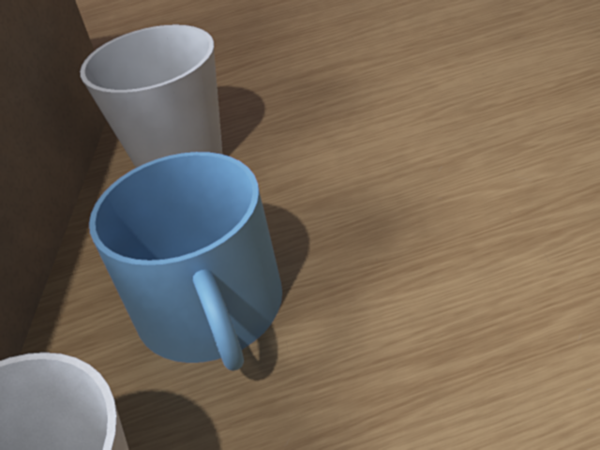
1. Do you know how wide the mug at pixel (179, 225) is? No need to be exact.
Approx. 8 centimetres.
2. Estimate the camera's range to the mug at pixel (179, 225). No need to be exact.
Approx. 41 centimetres.
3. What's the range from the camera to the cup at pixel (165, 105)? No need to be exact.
Approx. 43 centimetres.
